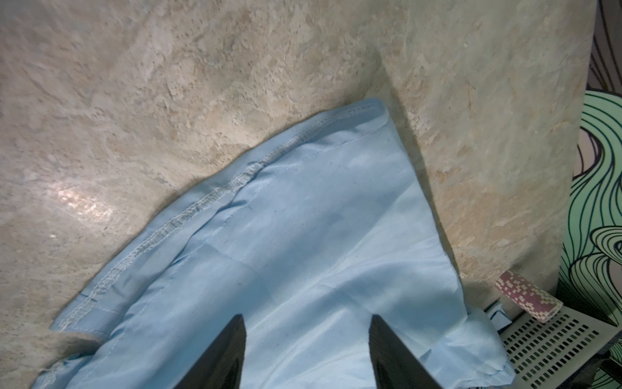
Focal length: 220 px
How far off is the blue cloth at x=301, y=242 from the hand's fingertips?
7.6 cm
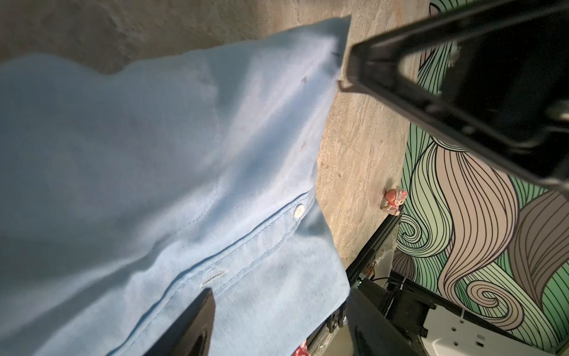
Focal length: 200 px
How far off is the pale button from the hand's fingertips?
8.0 cm
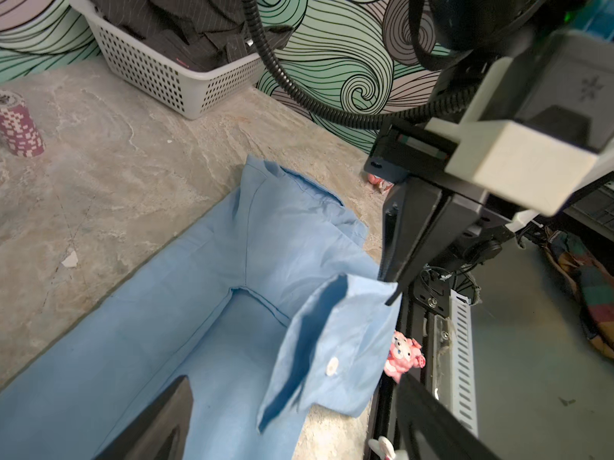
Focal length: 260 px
How far off is the pale button from the hand's fingertips?
6.7 cm
